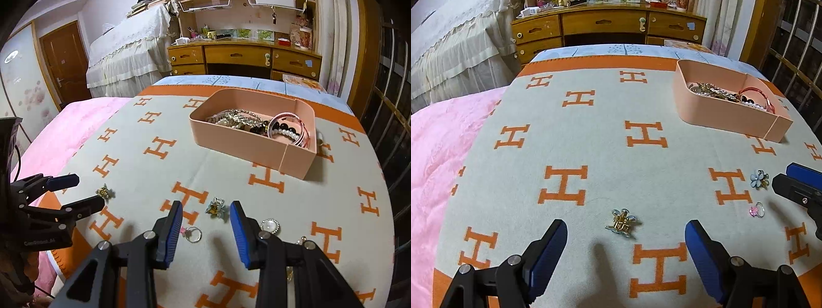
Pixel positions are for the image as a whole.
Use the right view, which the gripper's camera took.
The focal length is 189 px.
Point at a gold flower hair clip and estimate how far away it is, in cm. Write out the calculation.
Position in the image: (623, 224)
Edges: (617, 233), (627, 209)
Size in the image = √((627 - 617)² + (233 - 209)²) = 26 px
Real size ≈ 2.1 cm
Depth = focal length × real size / size in the image = 189 × 2.1 / 26 = 15.3 cm
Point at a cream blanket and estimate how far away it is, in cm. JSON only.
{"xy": [594, 113], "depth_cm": 23.7}
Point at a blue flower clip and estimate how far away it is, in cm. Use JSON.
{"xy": [758, 179], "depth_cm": 17.4}
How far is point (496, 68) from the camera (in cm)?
87.5
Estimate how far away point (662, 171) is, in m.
0.186
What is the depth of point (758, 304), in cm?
10.6
